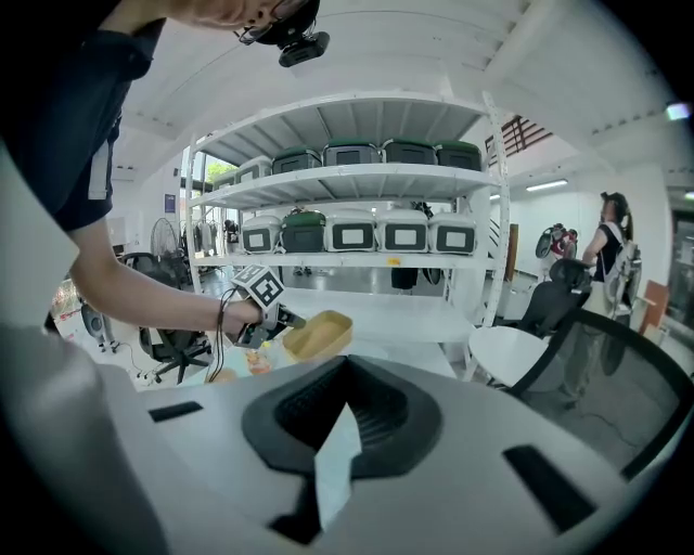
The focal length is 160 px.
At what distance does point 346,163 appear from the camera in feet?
2.43

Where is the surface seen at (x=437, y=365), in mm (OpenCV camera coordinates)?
(686, 691, 1050)

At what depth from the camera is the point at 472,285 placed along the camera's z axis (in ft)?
3.62

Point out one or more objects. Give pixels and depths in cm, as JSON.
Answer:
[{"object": "dish", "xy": [318, 334], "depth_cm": 41.7}]

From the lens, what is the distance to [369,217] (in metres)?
0.89

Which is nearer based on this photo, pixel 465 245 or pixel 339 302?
pixel 465 245

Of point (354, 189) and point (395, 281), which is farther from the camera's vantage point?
point (395, 281)

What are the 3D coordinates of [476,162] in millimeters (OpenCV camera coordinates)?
(698, -606, 636)

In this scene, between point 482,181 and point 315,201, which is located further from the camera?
point 315,201

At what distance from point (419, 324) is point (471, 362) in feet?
1.45

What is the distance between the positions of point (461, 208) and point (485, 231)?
0.815 ft

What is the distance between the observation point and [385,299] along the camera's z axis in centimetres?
126.9

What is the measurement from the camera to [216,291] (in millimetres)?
2725

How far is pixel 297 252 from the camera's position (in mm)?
975

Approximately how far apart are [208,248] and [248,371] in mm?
4608

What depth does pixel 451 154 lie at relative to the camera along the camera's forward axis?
2.162 ft

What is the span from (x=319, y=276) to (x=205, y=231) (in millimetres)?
3301

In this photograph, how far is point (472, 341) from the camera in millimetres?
615
